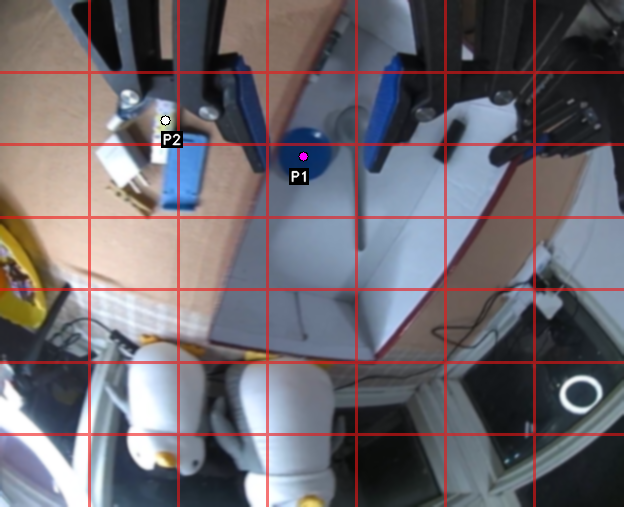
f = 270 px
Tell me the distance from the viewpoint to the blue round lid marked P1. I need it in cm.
23.1 cm

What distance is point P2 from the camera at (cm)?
19.4 cm

